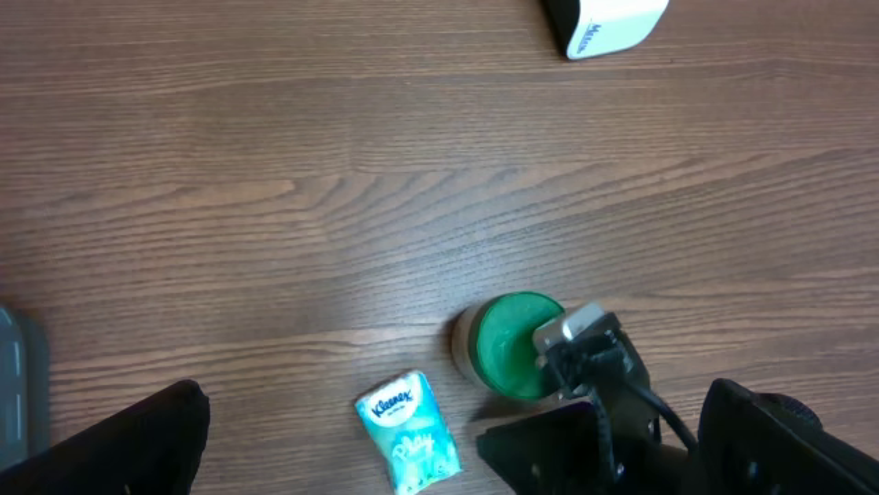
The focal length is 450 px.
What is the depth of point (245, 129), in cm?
35.8
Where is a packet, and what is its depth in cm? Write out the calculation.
Position in the image: (398, 410)
Opposite edges: (379, 448), (442, 418)
Size in pixels = √((442 − 379)² + (448 − 418)²) = 70 px
Actual size ≈ 4.6 cm
Distance = focal length × actual size / size in pixels = 450 × 4.6 / 70 = 29.6 cm
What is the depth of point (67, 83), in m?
0.34
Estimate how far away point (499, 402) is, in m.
0.34
